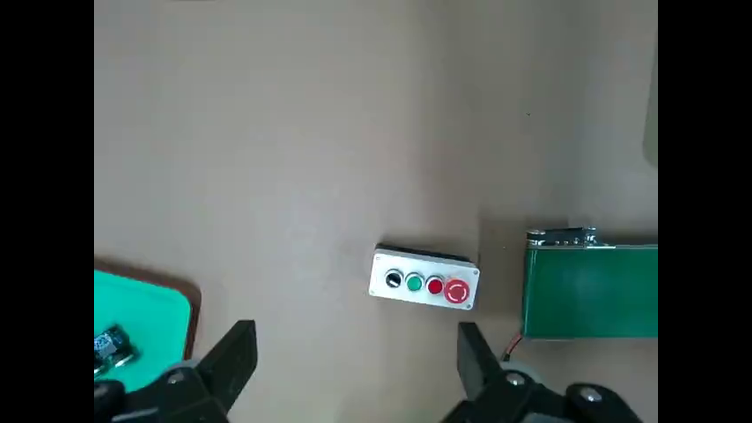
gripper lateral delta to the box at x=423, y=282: 7.4 cm right
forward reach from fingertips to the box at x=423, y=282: 37.4 cm
